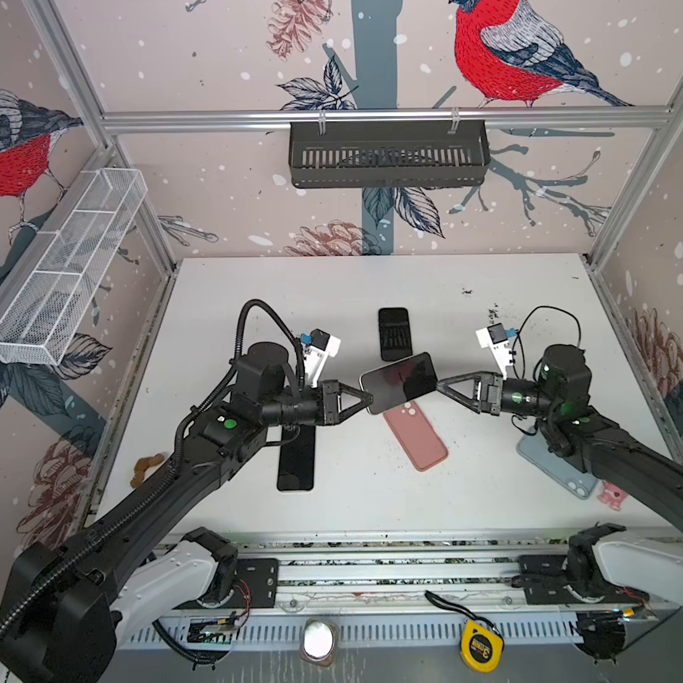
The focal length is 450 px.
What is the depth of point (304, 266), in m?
1.265
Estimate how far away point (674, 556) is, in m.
0.527
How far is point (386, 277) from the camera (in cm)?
120.3
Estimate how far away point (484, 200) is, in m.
1.147
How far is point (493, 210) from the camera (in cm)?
116.8
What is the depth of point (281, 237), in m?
1.222
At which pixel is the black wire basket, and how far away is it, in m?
(323, 152), 0.958 m
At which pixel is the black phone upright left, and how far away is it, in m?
(301, 479), 0.857 m
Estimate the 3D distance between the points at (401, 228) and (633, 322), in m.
0.628
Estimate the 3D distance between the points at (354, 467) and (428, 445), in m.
0.156
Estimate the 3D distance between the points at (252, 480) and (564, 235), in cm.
98.9
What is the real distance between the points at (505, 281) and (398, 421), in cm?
50.9
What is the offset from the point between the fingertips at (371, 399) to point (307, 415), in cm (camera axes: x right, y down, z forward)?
-9.6, 0.8, -7.2
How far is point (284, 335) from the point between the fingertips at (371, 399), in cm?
17.5
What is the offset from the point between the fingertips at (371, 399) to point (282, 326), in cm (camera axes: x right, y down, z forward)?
-14.0, -12.1, -2.5
